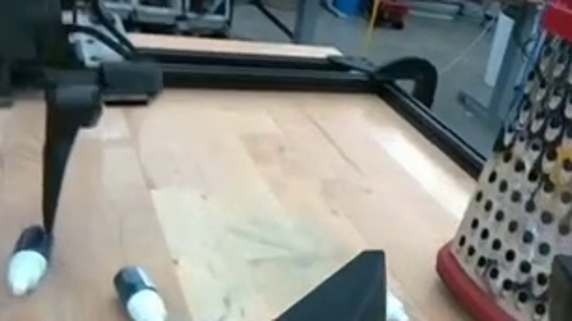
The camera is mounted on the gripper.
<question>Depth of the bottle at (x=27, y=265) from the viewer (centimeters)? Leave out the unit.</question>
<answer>37</answer>
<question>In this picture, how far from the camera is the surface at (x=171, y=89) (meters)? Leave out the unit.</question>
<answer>0.67</answer>
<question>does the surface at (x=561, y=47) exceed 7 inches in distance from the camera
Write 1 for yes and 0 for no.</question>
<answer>1</answer>
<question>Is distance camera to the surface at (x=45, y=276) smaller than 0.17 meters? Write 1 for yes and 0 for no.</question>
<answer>0</answer>
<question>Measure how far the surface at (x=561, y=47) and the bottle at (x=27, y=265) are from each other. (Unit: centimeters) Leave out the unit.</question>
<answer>32</answer>
